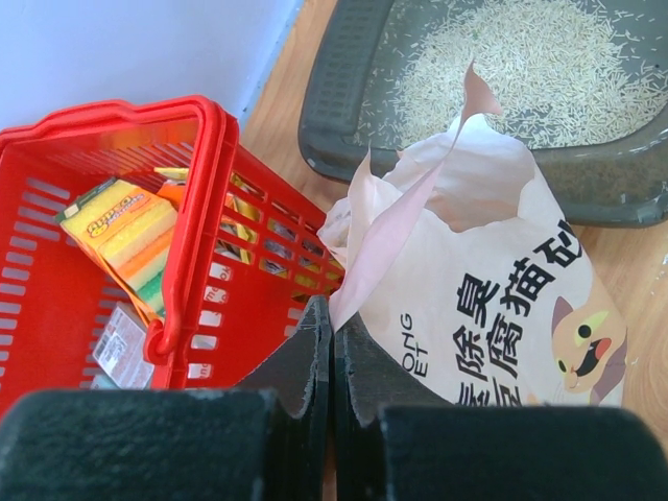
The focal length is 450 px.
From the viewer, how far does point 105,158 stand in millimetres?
409

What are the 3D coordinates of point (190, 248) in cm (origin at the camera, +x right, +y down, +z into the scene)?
(-8.1, -0.1, 25.6)

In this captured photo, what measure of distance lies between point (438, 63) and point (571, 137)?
6.19 inches

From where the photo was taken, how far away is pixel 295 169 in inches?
21.45

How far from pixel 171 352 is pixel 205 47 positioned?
444mm

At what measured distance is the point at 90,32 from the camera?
1.529 ft

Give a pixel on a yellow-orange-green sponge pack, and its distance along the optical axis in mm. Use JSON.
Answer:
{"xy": [132, 235], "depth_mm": 378}

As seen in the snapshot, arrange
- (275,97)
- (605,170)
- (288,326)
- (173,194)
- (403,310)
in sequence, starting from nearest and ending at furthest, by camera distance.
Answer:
(403,310), (605,170), (288,326), (173,194), (275,97)

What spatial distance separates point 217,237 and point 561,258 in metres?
0.19

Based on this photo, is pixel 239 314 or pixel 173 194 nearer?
pixel 239 314

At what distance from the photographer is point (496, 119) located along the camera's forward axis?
16.26 inches

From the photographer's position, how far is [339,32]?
0.45m

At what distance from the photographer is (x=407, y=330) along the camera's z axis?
169 mm

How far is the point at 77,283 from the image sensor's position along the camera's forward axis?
1.611 ft

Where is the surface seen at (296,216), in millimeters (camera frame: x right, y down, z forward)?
(-30, -28, 371)

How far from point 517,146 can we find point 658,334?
8.99 inches

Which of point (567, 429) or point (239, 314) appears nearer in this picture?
point (567, 429)

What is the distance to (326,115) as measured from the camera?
1.425ft
